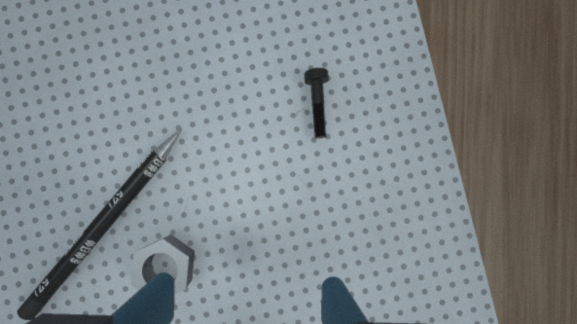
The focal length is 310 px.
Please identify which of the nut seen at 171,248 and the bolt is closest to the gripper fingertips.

the nut

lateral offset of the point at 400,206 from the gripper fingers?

right by 9.3 cm

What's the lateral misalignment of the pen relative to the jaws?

left by 9.5 cm

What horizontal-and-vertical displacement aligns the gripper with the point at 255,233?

right by 0.0 cm, then up by 1.8 cm

